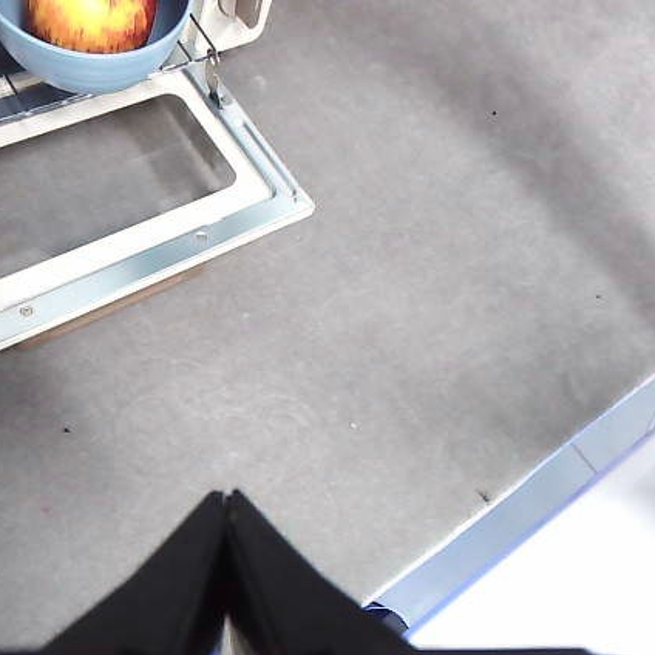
Operator: How far should you strafe to line up with the blue bowl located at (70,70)? No need to be exact. Spell it out.
Robot: Eighty-seven millimetres to the left.
Operator: Up or down, and how much, to bring the fingers in line with the apple in the wrist camera picture? No need to be exact. Spell it out.
Robot: One hundred sixteen millimetres up.
Operator: Is the tool tip left of the apple? (yes/no)
Robot: No.
Operator: Distance the end effector must still advance to draw level with the blue bowl? No need to be exact. Spell it out.
Robot: Three hundred nineteen millimetres.
Operator: Project the fingertip-to-apple vector onto the approach axis: how long is it? No need to be exact. Spell it out.
Robot: Three hundred fifty-eight millimetres.
